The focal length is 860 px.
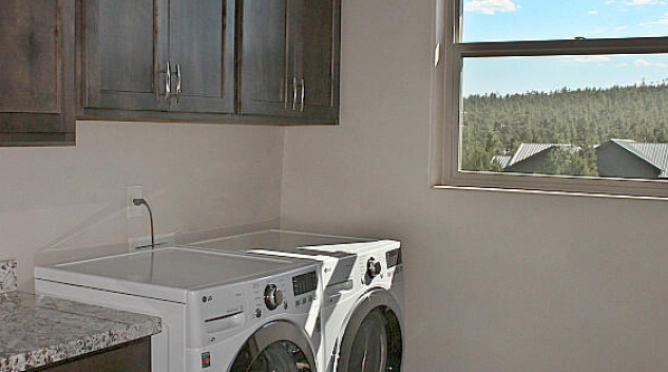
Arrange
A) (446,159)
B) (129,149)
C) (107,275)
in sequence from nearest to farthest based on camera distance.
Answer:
(107,275) → (129,149) → (446,159)

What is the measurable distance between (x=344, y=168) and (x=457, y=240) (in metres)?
0.60

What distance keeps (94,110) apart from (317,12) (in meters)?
1.33

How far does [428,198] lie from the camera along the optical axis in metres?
3.62

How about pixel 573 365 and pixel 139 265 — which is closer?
pixel 139 265

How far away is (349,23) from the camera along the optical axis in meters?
3.76

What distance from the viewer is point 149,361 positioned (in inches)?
92.8

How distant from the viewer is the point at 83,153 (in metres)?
2.90

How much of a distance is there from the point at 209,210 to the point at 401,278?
2.73 feet

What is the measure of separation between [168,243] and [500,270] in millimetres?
1331

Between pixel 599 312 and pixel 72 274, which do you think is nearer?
pixel 72 274

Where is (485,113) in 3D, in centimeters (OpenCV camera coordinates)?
(63, -30, 361)

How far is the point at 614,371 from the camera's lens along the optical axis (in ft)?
10.9

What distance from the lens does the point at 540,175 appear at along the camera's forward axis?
3503mm

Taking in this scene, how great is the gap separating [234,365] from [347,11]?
1.87 meters

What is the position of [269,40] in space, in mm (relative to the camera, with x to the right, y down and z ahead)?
(-240, -541, 3210)

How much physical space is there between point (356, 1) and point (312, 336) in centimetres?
159

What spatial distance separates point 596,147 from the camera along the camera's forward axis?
3.42m

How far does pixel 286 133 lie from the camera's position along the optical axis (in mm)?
3970

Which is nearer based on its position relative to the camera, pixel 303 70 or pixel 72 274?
pixel 72 274

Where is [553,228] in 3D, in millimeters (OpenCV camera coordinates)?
(854, 167, 3390)

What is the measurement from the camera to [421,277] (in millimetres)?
3653

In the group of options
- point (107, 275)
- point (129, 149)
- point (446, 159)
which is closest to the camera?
point (107, 275)
